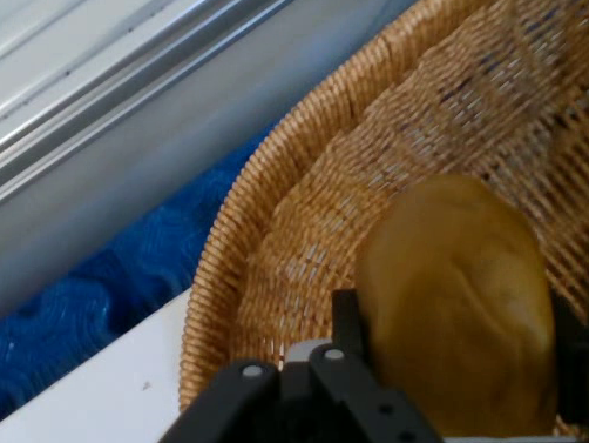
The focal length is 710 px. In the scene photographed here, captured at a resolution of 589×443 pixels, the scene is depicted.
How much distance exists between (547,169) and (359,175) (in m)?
0.084

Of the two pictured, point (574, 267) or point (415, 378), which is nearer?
point (415, 378)

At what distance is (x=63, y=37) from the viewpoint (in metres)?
0.382

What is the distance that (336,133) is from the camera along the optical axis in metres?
0.292

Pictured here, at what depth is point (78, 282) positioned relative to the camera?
22.78 inches

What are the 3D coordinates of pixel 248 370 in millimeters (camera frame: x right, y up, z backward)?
(-9, -28, -133)

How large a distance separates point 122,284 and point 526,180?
1.177ft

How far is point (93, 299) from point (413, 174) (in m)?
0.348

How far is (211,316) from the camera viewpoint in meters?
0.286

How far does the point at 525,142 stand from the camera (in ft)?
1.019

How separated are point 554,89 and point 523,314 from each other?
18.9cm

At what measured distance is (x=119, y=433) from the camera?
337 millimetres

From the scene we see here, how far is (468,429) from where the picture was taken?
14.8cm

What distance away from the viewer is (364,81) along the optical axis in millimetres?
286

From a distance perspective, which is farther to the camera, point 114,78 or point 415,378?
point 114,78

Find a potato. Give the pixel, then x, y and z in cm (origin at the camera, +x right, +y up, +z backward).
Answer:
[454,275], at (3.4, -1.1, -14.9)

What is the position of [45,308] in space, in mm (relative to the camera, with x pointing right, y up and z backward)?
(-199, -69, -579)

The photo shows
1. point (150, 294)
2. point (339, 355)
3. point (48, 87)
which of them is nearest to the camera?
point (339, 355)
